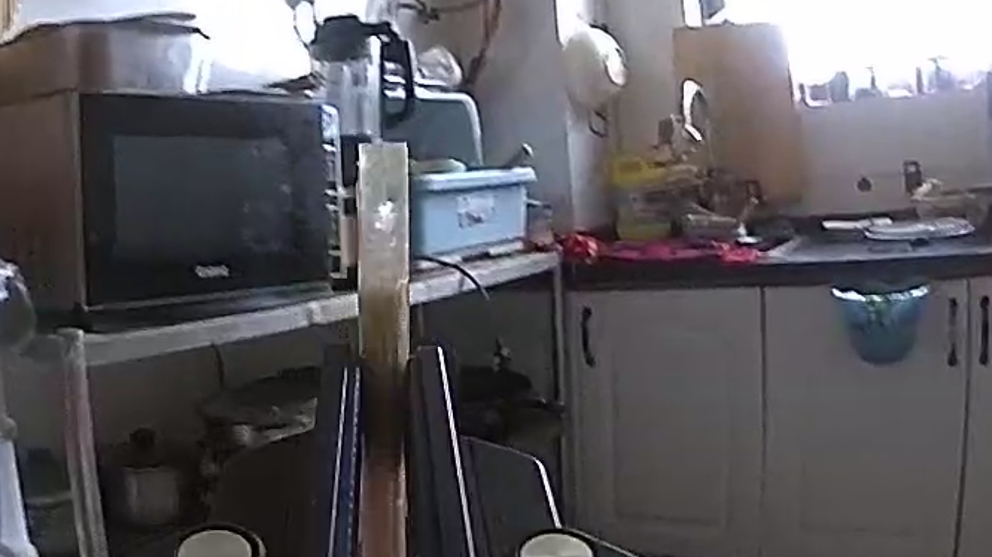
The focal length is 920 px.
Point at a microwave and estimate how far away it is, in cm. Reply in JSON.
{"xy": [128, 201], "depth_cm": 104.6}
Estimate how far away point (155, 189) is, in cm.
107.7
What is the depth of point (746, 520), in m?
1.625
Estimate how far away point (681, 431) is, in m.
1.710
